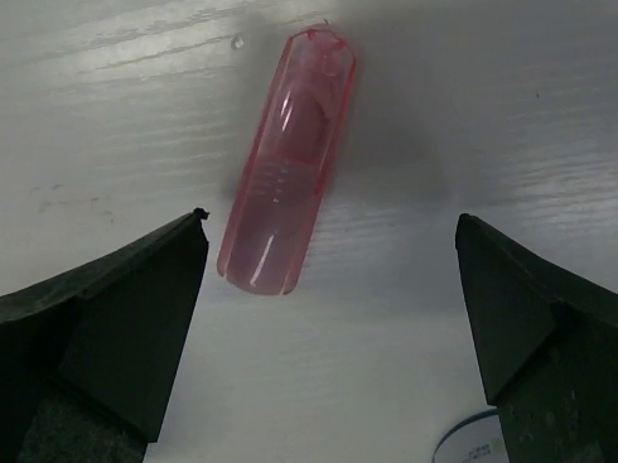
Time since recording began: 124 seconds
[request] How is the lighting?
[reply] Rather dim, with soft shadows
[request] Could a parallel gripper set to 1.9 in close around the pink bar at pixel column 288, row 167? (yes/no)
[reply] Yes.
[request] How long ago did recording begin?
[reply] Recording began 124 seconds ago.
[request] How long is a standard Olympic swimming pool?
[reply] 50 metres
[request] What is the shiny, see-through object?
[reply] It is a pinkish-red translucent bar-shaped piece that looks like plastic.
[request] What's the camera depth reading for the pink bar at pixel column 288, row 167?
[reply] 5.9 in.
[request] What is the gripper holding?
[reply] Nothing, its jaws are open
